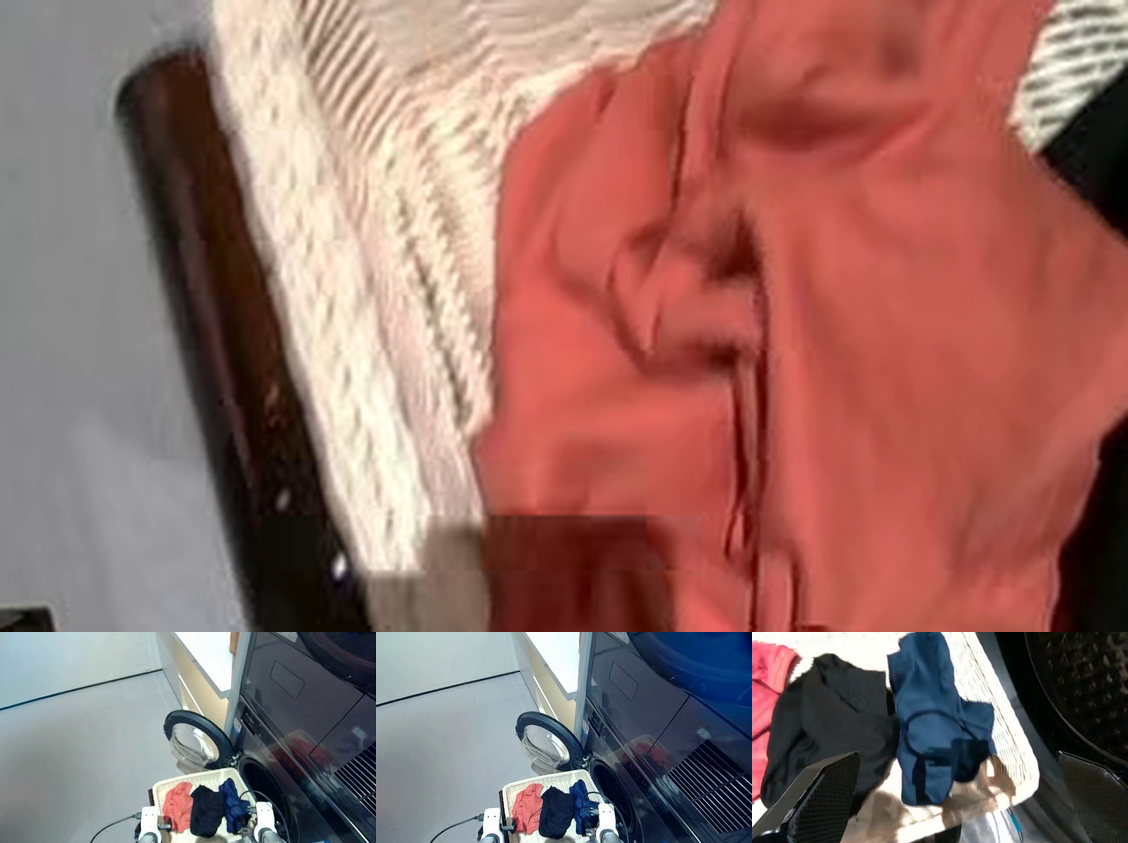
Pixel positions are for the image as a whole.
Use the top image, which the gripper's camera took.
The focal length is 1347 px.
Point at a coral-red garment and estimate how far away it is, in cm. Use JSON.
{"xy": [810, 376], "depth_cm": 23.5}
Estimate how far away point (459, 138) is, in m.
0.312
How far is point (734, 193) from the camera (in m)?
0.254
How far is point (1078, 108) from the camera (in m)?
0.327
